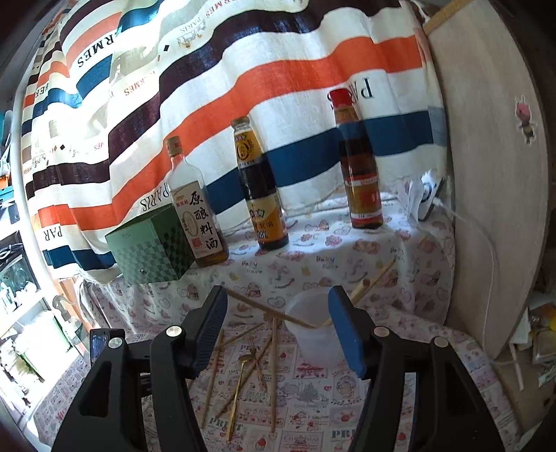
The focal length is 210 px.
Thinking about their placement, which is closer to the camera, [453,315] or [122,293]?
[453,315]

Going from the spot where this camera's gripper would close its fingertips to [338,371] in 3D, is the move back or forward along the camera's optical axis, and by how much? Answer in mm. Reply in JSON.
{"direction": "forward", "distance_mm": 139}

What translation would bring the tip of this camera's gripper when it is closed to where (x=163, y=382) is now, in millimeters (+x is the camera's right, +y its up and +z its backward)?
(-36, -9, 83)

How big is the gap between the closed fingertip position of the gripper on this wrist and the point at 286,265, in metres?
0.236

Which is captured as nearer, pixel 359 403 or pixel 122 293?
pixel 359 403

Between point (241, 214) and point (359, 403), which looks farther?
point (241, 214)

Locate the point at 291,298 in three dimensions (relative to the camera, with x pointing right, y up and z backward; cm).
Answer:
(2.4, -12.0, -38.8)

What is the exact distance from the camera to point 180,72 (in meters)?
0.292

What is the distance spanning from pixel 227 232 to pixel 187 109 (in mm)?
279

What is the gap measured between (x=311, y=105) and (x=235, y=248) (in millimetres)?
320

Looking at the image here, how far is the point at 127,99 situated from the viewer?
30.1 centimetres

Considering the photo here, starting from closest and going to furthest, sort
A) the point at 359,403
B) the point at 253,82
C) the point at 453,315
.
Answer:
the point at 359,403
the point at 253,82
the point at 453,315

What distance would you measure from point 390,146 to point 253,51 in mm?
266

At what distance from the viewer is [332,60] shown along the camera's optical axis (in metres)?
0.283

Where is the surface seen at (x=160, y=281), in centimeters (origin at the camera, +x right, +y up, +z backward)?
(-24.6, -9.8, -38.9)

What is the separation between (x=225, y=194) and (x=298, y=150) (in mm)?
175

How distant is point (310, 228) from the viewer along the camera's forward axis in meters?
0.437

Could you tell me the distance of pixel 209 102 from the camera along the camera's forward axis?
0.330 m

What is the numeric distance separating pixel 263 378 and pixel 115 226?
1.625ft

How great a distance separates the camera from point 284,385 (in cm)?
26.9

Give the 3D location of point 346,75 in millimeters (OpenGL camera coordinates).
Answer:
(114, 265, -271)

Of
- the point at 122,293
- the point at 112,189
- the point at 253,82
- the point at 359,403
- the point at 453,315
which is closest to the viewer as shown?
the point at 359,403

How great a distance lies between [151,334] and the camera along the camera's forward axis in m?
0.441

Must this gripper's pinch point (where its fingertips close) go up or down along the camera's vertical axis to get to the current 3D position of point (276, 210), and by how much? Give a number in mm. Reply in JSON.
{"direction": "up", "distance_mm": 79}

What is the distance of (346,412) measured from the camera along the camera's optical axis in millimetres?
196

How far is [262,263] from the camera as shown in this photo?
368 millimetres

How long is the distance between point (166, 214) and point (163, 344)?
1.205 feet
